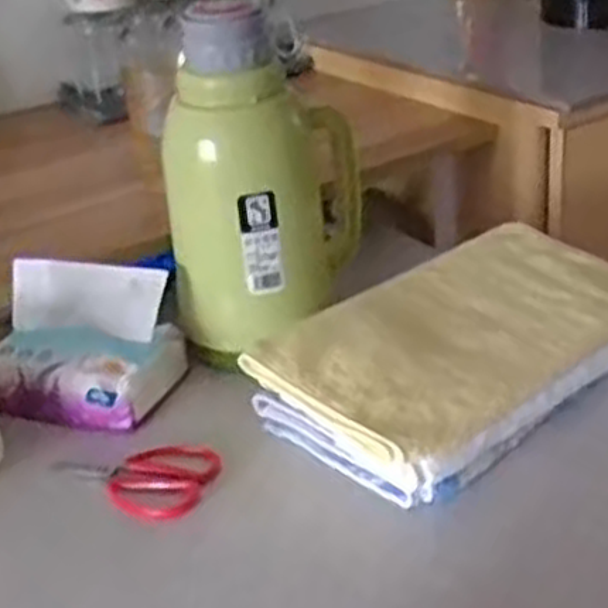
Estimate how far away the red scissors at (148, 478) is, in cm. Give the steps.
Edges: (55, 469), (208, 447)
Real size across the line of sight: about 10.9 cm
Size in the image = sqrt((208 - 55)^2 + (469 - 447)^2) = 155 px
Focal length: about 980 px
Distance from the camera = focal length * real size / size in the image = 980 * 10.9 / 155 = 68.9 cm
